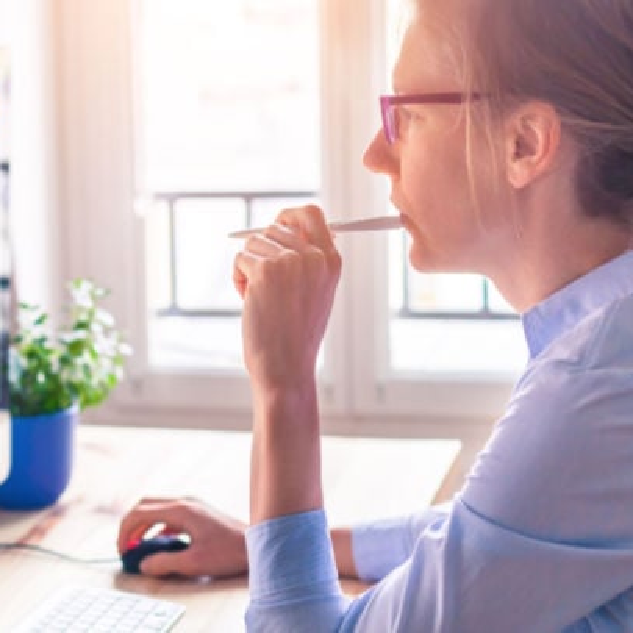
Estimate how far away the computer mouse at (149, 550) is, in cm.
177.1
